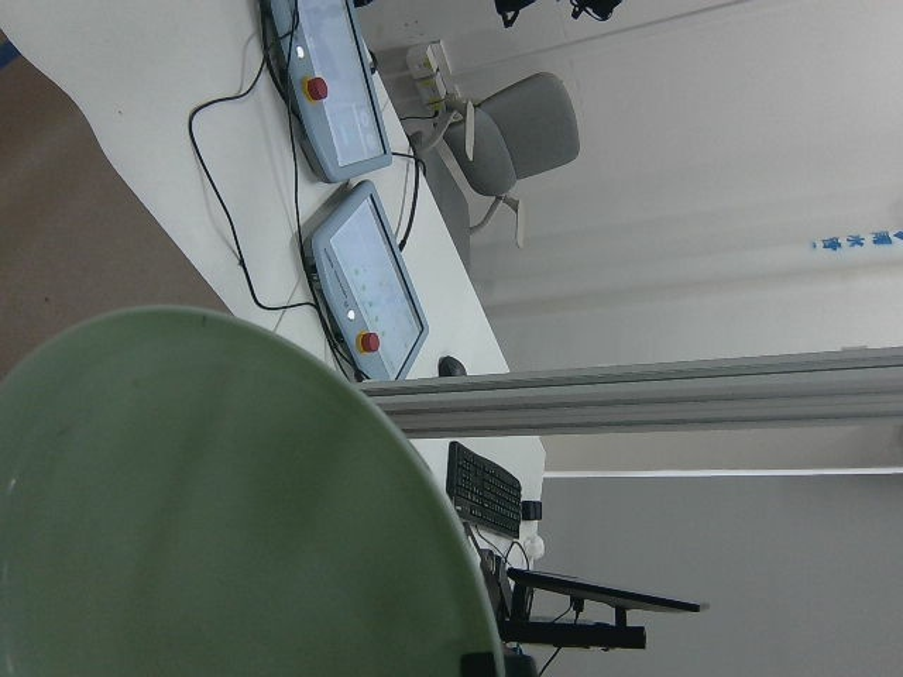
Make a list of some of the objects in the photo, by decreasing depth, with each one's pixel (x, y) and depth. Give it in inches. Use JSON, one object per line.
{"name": "gray office chair", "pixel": [528, 127], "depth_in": 84.0}
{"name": "black keyboard", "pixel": [481, 492], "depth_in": 54.4}
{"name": "metal aluminum beam", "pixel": [859, 385], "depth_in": 18.0}

